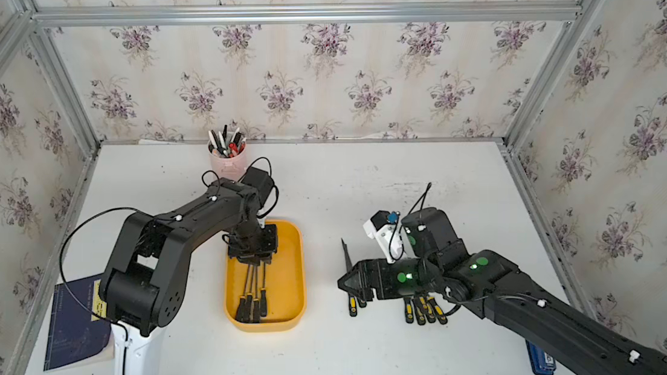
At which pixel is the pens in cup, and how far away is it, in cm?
(221, 144), 109.1 cm
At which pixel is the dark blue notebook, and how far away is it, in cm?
(74, 337), 87.0 cm
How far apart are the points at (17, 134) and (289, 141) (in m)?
0.661
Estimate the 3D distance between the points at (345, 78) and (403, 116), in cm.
21.0
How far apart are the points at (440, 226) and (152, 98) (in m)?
0.830
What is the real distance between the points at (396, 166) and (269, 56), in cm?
44.3
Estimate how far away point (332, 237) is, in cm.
103.1
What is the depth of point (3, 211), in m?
0.906
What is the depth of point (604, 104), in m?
0.933
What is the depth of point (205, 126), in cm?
122.8
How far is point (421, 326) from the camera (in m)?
0.896
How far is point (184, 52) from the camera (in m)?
1.059
